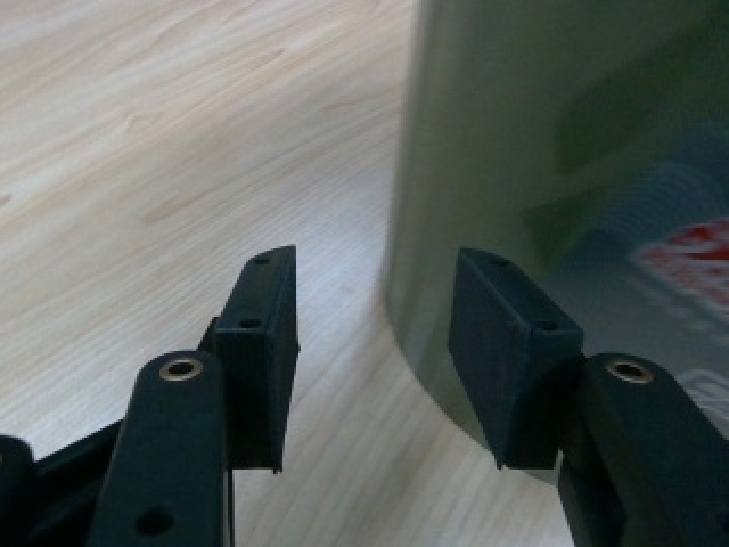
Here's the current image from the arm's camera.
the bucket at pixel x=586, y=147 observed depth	8.5cm.
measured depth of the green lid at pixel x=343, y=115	Not in the image.
